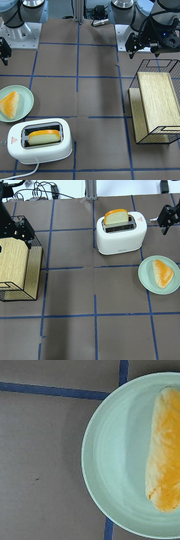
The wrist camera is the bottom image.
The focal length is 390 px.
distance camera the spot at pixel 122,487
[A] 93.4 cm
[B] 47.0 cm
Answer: [B] 47.0 cm
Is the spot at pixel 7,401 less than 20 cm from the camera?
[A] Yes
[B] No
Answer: [B] No
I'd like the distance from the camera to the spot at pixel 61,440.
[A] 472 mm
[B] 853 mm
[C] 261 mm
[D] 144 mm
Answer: [A] 472 mm
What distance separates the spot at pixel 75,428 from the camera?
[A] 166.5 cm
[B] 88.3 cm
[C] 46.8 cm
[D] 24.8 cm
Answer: [C] 46.8 cm
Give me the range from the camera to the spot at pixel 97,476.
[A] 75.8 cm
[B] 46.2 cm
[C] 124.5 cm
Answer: [B] 46.2 cm
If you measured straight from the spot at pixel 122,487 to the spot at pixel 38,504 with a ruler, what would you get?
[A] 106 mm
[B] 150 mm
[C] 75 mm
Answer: [A] 106 mm
